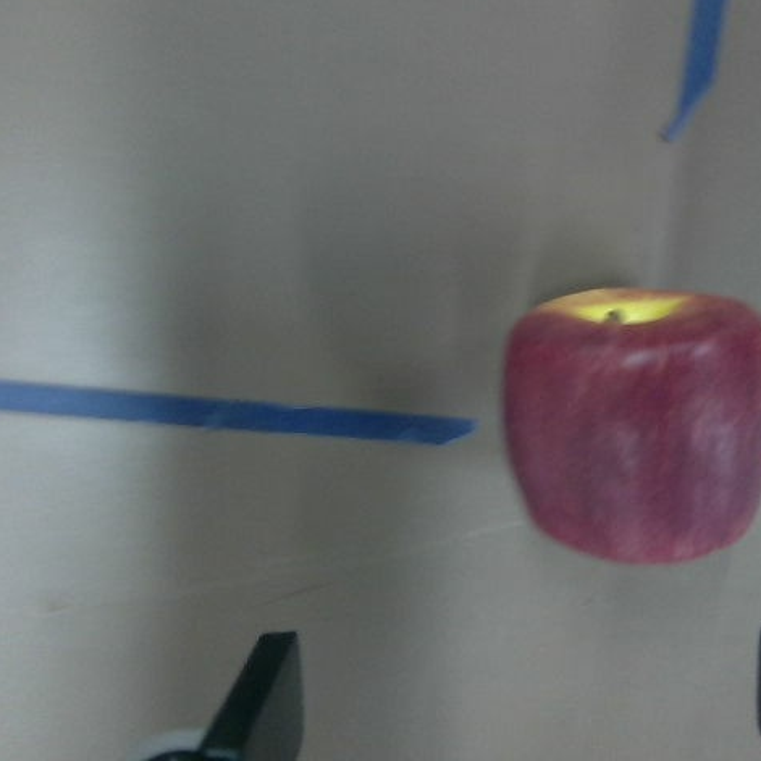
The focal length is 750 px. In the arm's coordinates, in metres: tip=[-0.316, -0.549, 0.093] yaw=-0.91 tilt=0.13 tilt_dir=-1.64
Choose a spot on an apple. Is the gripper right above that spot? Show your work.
Apple: at (640, 390)
Where the gripper would land: (477, 490)
Gap right in the image ≈ 0.033 m
Gap up in the image ≈ 0.048 m
Image right, in the arm's axes = (cos(yaw), sin(yaw)) = (cos(-0.91), sin(-0.91)) = (0.614, -0.790)
Image up, in the arm's axes = (-sin(yaw), cos(yaw)) = (0.790, 0.614)
Move = gap right × image right + gap up × image up = 0.033 × (0.614, -0.790) + 0.048 × (0.790, 0.614) = (0.058, 0.003) m
Target = tip + move = (-0.316, -0.549) + (0.058, 0.003) = (-0.258, -0.546) m
Length of the move = √(0.058² + 0.003²) = 0.058 m
Lined up (within 0.02 m)? 0.058 ≥ 0.02, so no
